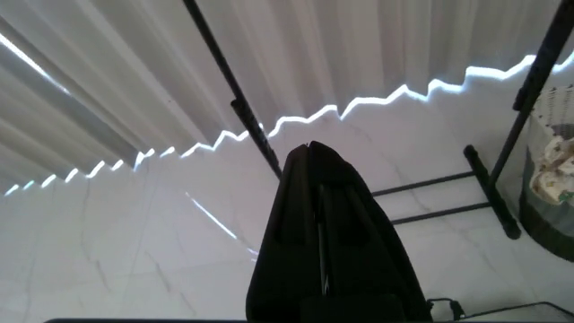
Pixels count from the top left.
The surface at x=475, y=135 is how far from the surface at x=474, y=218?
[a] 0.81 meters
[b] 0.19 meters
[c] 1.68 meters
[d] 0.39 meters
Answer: [d] 0.39 meters
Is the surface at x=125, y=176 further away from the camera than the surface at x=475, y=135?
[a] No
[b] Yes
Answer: [b] Yes
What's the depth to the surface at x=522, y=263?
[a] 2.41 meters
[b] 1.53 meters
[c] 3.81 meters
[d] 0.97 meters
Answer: [d] 0.97 meters
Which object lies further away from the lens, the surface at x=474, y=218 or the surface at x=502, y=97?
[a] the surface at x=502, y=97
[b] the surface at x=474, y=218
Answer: [a] the surface at x=502, y=97
